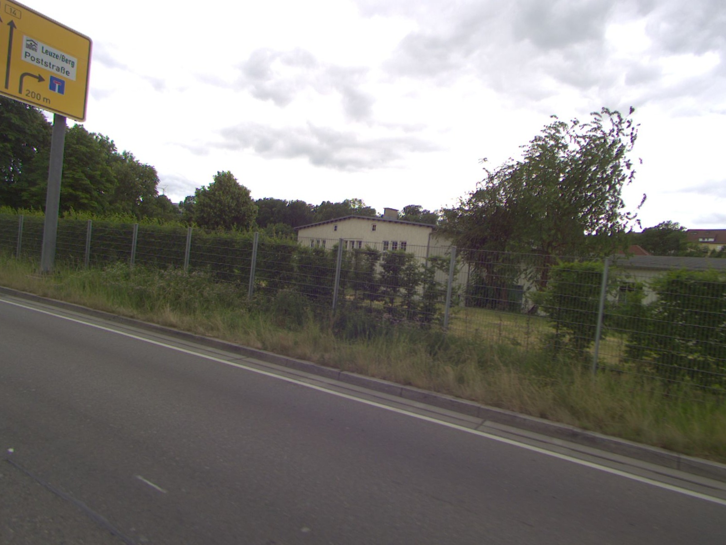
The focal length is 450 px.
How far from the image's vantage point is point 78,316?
955cm

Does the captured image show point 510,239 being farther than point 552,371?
Yes

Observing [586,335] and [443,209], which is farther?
[443,209]

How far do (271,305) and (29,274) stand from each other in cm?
955

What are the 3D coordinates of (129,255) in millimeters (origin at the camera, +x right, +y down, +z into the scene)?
(-8126, -578, 15593)

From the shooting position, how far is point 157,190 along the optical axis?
1735 inches

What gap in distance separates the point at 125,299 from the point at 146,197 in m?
37.0

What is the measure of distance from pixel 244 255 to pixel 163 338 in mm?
4861

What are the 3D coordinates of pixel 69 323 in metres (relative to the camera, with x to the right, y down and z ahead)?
(-5.62, 0.95, 8.53)

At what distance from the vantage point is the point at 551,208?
25.1 m

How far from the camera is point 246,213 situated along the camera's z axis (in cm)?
4484

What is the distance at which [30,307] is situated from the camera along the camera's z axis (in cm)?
993

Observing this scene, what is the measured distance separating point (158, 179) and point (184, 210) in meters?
4.95

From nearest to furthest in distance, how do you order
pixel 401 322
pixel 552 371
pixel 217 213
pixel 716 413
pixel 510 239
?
pixel 716 413, pixel 552 371, pixel 401 322, pixel 510 239, pixel 217 213

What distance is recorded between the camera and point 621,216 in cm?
2477

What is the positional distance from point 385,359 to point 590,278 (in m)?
4.07

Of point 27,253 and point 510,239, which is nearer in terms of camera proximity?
point 27,253

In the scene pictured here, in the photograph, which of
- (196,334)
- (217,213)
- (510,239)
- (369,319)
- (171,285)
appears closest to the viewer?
(196,334)

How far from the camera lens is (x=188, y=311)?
10139 mm

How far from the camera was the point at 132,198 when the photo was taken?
4581 centimetres

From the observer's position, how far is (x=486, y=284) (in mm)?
28601

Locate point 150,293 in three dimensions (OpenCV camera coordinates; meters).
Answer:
(-5.08, 0.48, 10.69)

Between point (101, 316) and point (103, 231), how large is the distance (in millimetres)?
8085
